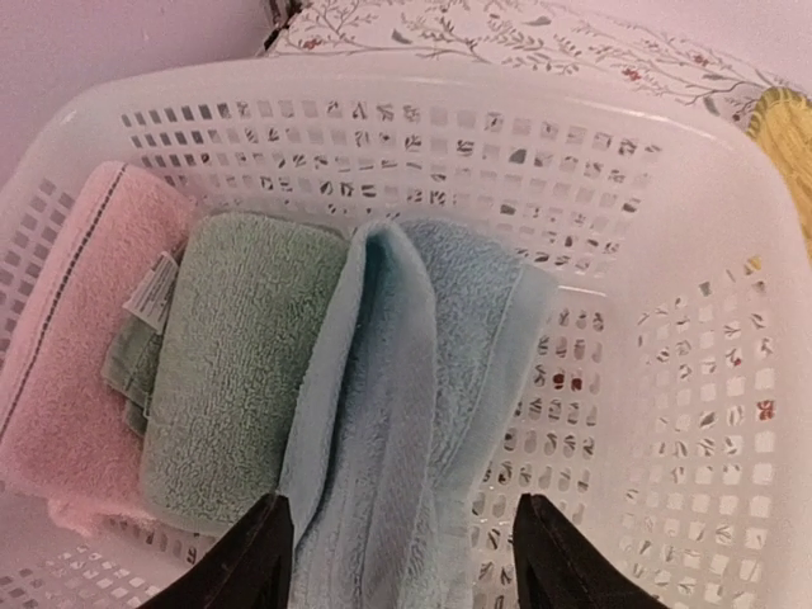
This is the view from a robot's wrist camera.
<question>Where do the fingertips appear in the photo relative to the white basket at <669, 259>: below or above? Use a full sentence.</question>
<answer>The fingertips appear below the white basket at <669, 259> in the photo.</answer>
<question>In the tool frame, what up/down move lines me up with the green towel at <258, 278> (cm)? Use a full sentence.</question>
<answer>The up/down move of the end effector in its own frame that lines it up with the green towel at <258, 278> is 2.1 centimeters up.</answer>
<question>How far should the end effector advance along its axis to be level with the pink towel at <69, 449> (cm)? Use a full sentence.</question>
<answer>The approach-axis offset between the TCP and the pink towel at <69, 449> is 3.7 centimeters.</answer>
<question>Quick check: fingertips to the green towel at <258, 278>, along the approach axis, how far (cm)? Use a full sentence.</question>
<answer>Along the tool axis, the green towel at <258, 278> sits beyond the tool tip by 9.5 centimeters.</answer>
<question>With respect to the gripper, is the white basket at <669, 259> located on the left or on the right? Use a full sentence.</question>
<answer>To line up with the white basket at <669, 259>, the gripper must shift right.</answer>
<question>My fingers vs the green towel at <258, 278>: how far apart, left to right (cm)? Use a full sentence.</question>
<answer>The arm's lateral step to align the jaws with the green towel at <258, 278> is 6.0 centimeters to the left.</answer>
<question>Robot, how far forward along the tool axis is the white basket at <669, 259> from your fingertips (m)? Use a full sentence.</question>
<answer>The white basket at <669, 259> lies ahead of the gripper tips, along the gripper axis, by 0.098 meters.</answer>
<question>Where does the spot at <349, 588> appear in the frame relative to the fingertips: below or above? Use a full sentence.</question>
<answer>In the frame, the spot at <349, 588> is below the fingertips.</answer>
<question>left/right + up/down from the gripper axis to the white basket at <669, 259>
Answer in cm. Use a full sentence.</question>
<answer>Aligning the claw with the white basket at <669, 259> in gripper coordinates takes 11.9 centimeters to the right and 3.0 centimeters up.</answer>
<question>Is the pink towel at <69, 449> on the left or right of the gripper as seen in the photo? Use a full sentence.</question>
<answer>In the photo, the pink towel at <69, 449> is found to the left of the gripper.</answer>
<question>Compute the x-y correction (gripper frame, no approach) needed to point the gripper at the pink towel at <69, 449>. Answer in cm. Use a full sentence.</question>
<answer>The in-plane displacement from the gripper axis to the pink towel at <69, 449> amounts to 14.6 centimeters to the left and 3.4 centimeters down.</answer>
